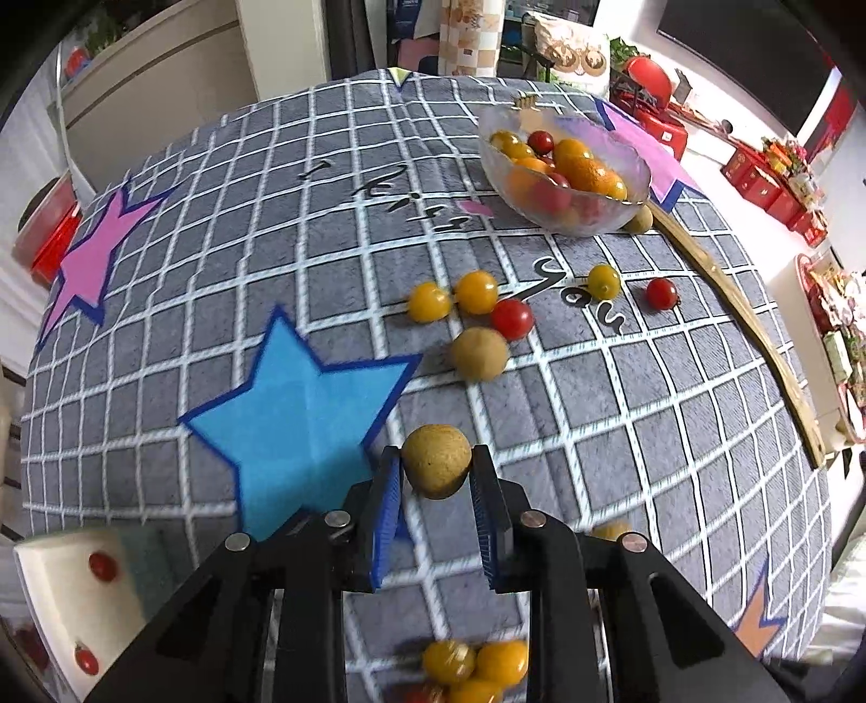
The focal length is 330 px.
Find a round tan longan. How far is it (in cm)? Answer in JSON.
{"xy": [435, 468], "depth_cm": 10.7}
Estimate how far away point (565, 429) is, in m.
0.152
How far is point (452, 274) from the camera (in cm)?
18.0
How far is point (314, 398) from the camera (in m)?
0.152
